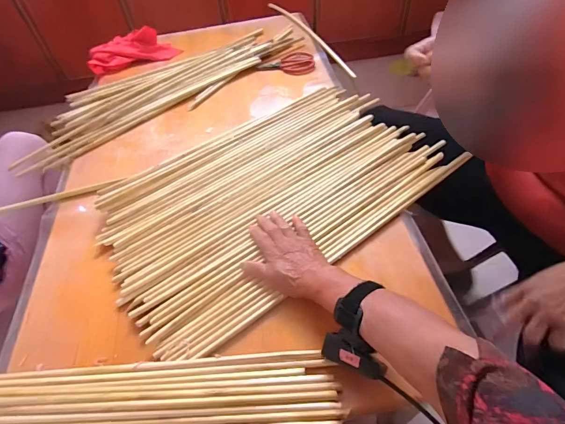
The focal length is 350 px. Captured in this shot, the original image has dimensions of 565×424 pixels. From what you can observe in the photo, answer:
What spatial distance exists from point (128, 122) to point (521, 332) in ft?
2.582

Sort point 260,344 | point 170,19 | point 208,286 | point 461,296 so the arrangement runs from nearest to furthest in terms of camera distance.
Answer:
point 260,344
point 208,286
point 461,296
point 170,19

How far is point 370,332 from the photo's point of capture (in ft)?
1.153

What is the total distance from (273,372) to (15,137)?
0.846 meters

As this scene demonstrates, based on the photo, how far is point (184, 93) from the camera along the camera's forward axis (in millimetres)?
797

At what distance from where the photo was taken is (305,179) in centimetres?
60.6

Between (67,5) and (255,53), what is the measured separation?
2.983ft

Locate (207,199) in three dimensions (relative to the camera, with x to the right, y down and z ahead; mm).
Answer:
(-128, -21, 595)

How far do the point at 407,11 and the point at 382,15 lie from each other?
0.095 m

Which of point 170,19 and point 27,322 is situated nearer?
point 27,322

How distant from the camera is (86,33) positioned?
135.0 centimetres

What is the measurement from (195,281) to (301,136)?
336 mm

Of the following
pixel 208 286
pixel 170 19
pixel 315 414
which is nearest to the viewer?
pixel 315 414

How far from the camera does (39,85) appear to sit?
1.442m

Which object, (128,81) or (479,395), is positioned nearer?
(479,395)

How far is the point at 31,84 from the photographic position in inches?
56.40

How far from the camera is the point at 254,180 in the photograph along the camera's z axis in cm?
61.1

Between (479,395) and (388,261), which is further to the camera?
(388,261)

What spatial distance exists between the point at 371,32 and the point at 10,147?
138.1cm

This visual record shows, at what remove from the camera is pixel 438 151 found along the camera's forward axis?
619mm

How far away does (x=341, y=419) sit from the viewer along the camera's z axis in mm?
379

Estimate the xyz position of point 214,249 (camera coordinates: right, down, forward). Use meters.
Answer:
(-0.104, 0.058, 0.536)

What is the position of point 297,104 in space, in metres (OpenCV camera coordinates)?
(0.030, -0.222, 0.728)
